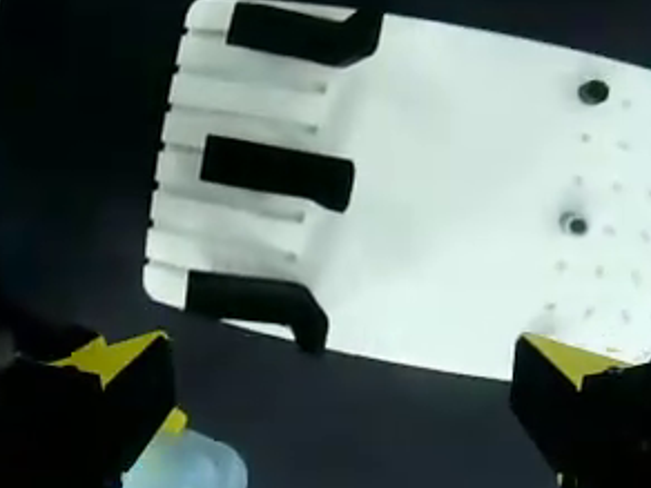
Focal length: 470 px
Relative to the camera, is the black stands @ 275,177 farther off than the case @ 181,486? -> yes
